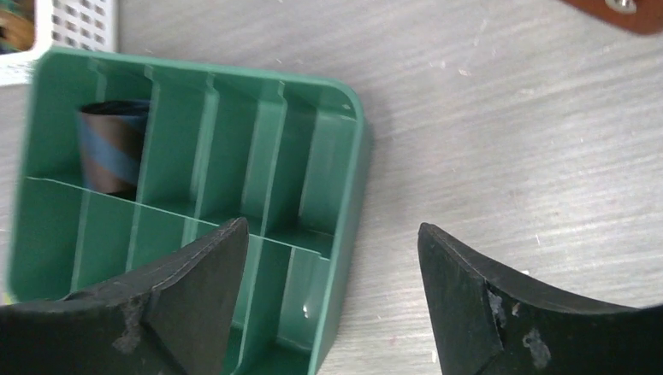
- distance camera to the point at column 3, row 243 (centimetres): 46
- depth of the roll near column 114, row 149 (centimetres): 30
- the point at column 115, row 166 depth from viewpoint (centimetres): 31
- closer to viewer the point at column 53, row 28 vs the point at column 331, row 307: point at column 331, row 307
